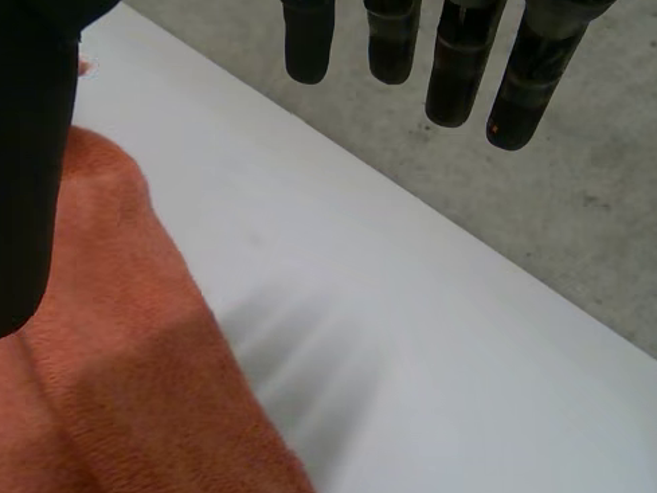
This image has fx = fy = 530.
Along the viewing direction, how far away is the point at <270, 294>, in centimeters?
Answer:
33.3 cm.
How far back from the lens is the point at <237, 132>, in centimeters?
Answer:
55.0 cm.
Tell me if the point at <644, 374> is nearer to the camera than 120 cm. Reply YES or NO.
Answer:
YES.
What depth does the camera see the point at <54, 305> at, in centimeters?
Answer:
23.4 cm.
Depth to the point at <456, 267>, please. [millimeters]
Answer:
559 mm.
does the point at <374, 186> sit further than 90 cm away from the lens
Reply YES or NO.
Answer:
NO.
